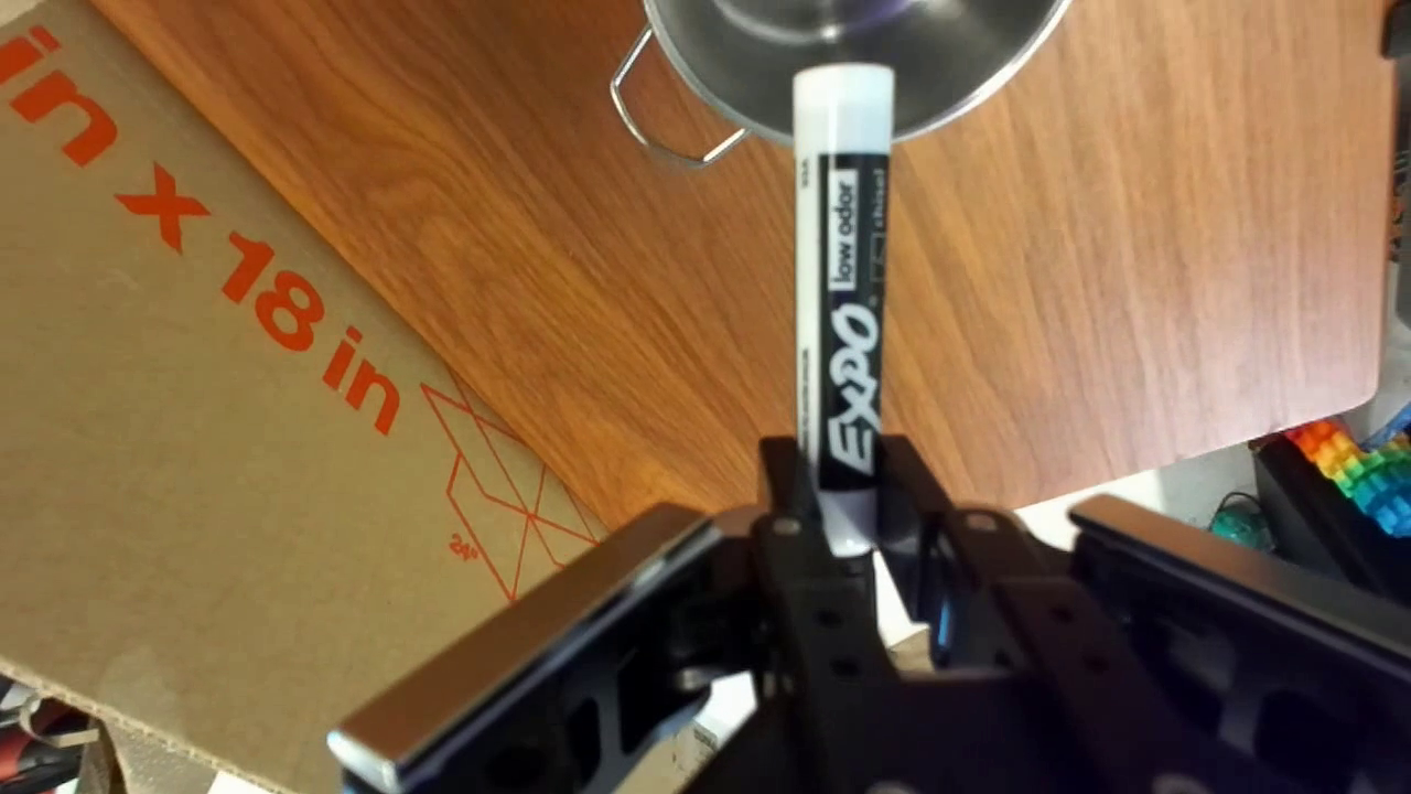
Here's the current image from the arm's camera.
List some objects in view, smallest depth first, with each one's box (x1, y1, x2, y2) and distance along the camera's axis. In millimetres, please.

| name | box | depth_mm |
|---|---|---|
| stainless steel pot | [611, 0, 1069, 168] | 216 |
| brown cardboard box | [0, 0, 605, 792] | 232 |

